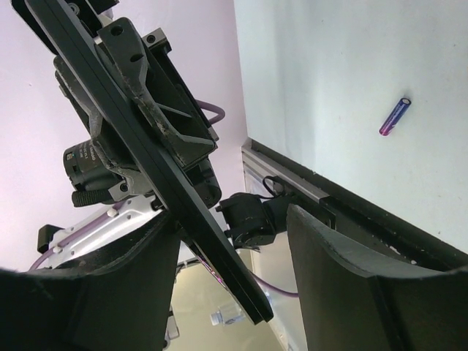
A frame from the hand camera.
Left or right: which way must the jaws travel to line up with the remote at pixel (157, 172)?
Should be left.
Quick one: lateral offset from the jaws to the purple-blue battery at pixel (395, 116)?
15.4 cm to the right.
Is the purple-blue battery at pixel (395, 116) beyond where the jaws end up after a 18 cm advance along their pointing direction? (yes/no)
No.
